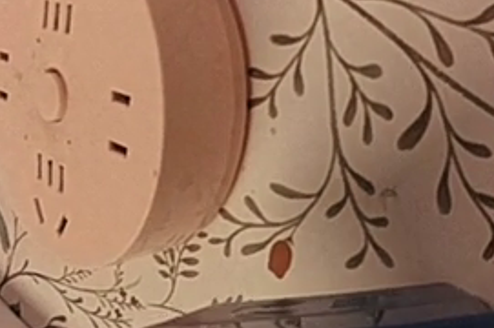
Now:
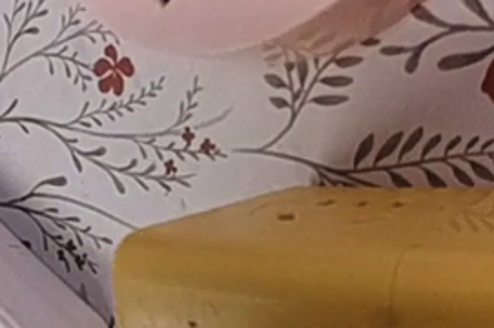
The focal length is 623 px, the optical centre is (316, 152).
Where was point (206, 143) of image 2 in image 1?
[133, 298]
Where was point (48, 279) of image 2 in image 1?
out of view
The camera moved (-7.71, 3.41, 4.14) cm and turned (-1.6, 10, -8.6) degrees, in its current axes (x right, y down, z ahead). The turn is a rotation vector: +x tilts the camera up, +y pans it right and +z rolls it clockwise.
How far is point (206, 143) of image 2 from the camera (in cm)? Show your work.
In image 1: (133, 298)
Lens distortion: too large to triangulate
Depth ~ 14.8 cm
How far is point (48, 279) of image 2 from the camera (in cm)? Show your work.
In image 1: out of view, so can't triangulate
Depth ~ 17.0 cm
